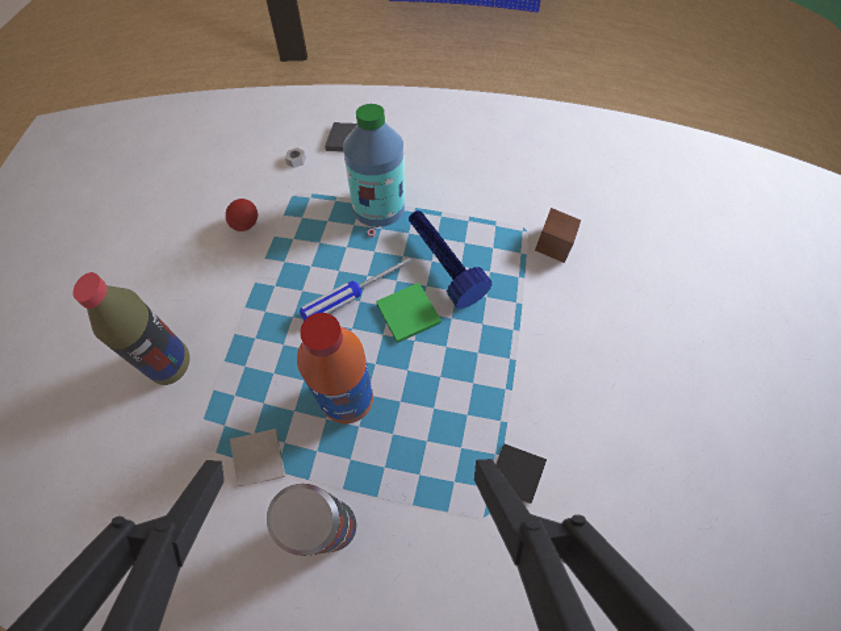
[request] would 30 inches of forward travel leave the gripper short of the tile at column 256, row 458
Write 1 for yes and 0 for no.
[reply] 0
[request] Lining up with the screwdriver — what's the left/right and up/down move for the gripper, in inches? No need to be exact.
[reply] Adjust 0 inches left and 1 inch up.
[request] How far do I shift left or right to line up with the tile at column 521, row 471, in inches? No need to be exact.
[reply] Roughly 6 inches right.
